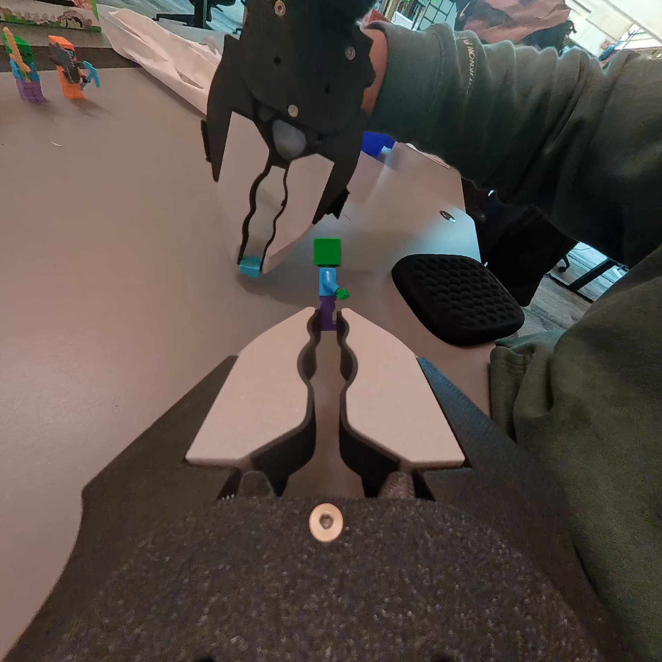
Hey, which is nearer the camera, pixel x=16, y=251 or pixel x=637, y=174? Tell me briefly. Answer: Pretty sure it's pixel x=16, y=251.
Estimate the camera's range to pixel x=313, y=62. [cm] Tell me briefly. Answer: 15.5 cm.
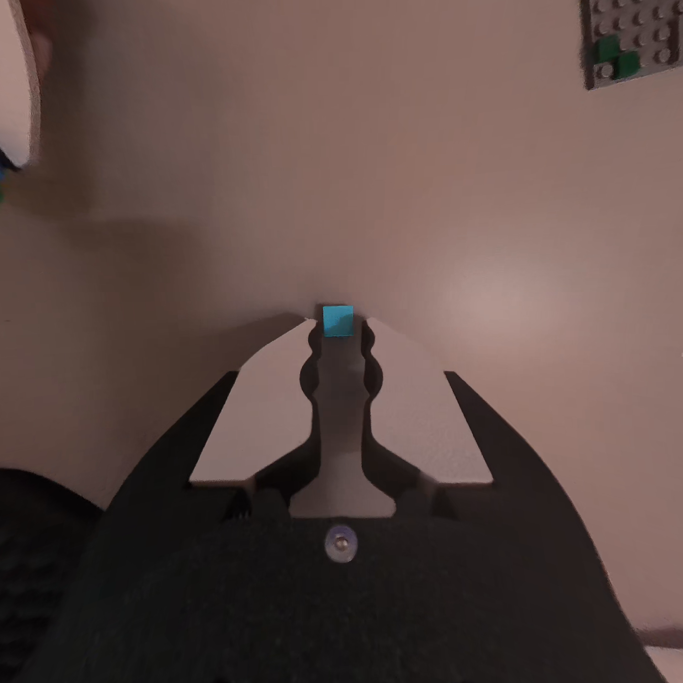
Hey, which is nearer the camera, pixel x=4, y=104 or pixel x=381, y=216? Tell me briefly. Answer: Pretty sure it's pixel x=4, y=104.
Estimate the camera's range to pixel x=429, y=205. [cm] Tell me briefly. Answer: 13.8 cm.
